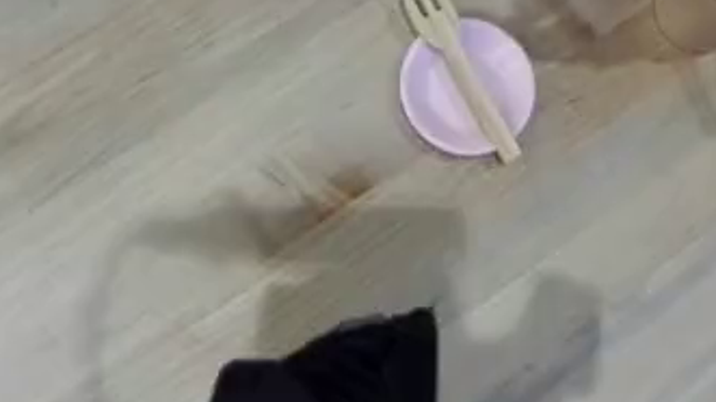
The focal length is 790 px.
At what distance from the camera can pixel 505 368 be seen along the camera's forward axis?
451 millimetres

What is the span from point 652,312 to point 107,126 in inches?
13.07

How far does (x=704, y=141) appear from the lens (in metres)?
0.475

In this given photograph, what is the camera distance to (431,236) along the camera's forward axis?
456 millimetres

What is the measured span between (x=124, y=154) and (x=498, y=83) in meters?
0.214

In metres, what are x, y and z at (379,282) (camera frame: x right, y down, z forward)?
(0.013, 0.047, 0.452)

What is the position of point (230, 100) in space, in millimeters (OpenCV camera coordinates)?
(-70, -55, 457)

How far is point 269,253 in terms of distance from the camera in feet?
1.474

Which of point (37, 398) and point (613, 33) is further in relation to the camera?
point (613, 33)

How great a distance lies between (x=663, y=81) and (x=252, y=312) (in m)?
0.283

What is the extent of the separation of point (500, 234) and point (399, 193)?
0.065 meters

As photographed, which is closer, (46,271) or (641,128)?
(46,271)

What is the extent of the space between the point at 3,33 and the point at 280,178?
164 millimetres

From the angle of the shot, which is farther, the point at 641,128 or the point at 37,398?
the point at 641,128

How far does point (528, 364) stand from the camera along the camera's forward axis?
452 mm

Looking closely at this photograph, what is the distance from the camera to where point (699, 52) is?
479 mm

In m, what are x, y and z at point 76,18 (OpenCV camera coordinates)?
(-0.151, -0.098, 0.457)

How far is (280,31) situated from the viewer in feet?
1.520

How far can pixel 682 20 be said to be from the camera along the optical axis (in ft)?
1.495

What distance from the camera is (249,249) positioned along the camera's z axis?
1.472 ft

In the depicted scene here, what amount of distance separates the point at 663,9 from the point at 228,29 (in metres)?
0.255
